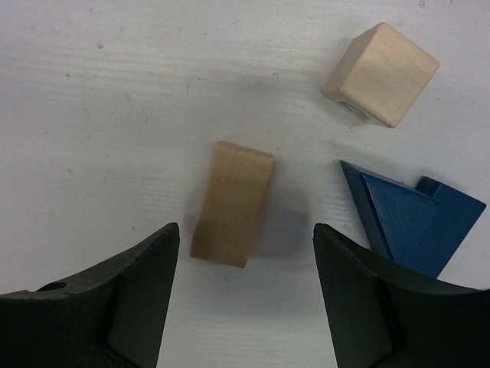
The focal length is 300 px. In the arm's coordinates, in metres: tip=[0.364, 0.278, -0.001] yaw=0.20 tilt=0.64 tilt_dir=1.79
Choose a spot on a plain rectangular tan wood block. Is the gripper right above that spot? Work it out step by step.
Plain rectangular tan wood block: pixel (240, 170)
Where the gripper would land: (248, 225)
Error right in the image ~ -0.003 m
Error up in the image ~ 0.029 m
Image right, in the arm's axes = (cos(yaw), sin(yaw)) = (cos(0.20), sin(0.20)) = (0.980, 0.199)
Image up, in the arm's axes = (-sin(yaw), cos(yaw)) = (-0.199, 0.980)
Move = error right * image right + error up * image up = -0.003 * (0.980, 0.199) + 0.029 * (-0.199, 0.980) = (-0.009, 0.028) m
Goal = tip + move = (0.364, 0.278) + (-0.009, 0.028) = (0.355, 0.306) m
Length of the move = sqrt((-0.009)**2 + 0.028**2) = 0.029 m
Lined up (within 0.02 m)? 0.029 >= 0.02, so no
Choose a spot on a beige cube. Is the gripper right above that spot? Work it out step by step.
Beige cube: pixel (383, 72)
Where the gripper would land: (248, 225)
Error right in the image ~ 0.053 m
Error up in the image ~ 0.069 m
Image right, in the arm's axes = (cos(yaw), sin(yaw)) = (cos(0.20), sin(0.20)) = (0.980, 0.199)
Image up, in the arm's axes = (-sin(yaw), cos(yaw)) = (-0.199, 0.980)
Move = error right * image right + error up * image up = 0.053 * (0.980, 0.199) + 0.069 * (-0.199, 0.980) = (0.038, 0.078) m
Goal = tip + move = (0.364, 0.278) + (0.038, 0.078) = (0.402, 0.356) m
Length of the move = sqrt(0.038**2 + 0.078**2) = 0.087 m
Lined up (within 0.02 m)? 0.087 >= 0.02, so no
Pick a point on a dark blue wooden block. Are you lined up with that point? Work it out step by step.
Dark blue wooden block: pixel (417, 226)
Where the gripper would land: (248, 225)
Error right in the image ~ 0.078 m
Error up in the image ~ 0.004 m
Image right, in the arm's axes = (cos(yaw), sin(yaw)) = (cos(0.20), sin(0.20)) = (0.980, 0.199)
Image up, in the arm's axes = (-sin(yaw), cos(yaw)) = (-0.199, 0.980)
Move = error right * image right + error up * image up = 0.078 * (0.980, 0.199) + 0.004 * (-0.199, 0.980) = (0.076, 0.019) m
Goal = tip + move = (0.364, 0.278) + (0.076, 0.019) = (0.440, 0.297) m
Length of the move = sqrt(0.076**2 + 0.019**2) = 0.078 m
Lined up (within 0.02 m)? 0.078 >= 0.02, so no
